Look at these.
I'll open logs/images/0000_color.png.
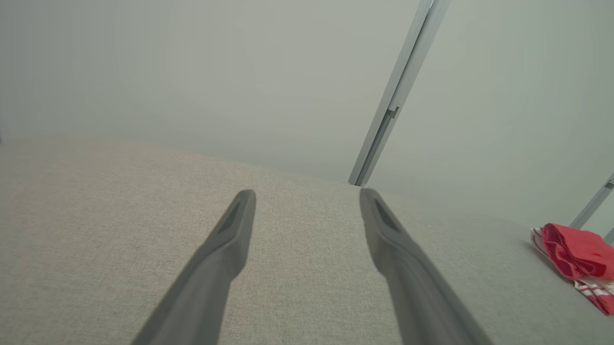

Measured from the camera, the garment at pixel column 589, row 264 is 15.0 inches away.
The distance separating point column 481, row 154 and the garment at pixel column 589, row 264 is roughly 19.9 inches.
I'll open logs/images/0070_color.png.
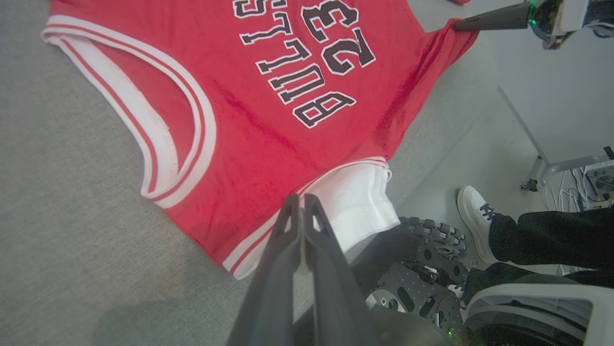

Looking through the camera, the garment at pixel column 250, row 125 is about 7.8 inches away.
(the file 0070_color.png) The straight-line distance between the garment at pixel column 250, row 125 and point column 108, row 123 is 4.0 inches.
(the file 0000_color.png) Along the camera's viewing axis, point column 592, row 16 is 26.2 inches out.
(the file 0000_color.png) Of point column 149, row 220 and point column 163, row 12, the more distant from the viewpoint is point column 163, row 12.
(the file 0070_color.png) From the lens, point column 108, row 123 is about 6.6 inches away.
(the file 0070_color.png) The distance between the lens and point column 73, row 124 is 6.2 inches.
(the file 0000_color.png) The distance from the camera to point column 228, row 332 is 7.3 inches.
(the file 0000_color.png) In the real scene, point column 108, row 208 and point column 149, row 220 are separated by 1.8 inches, point to point.
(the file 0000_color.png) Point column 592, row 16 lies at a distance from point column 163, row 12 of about 43.4 inches.
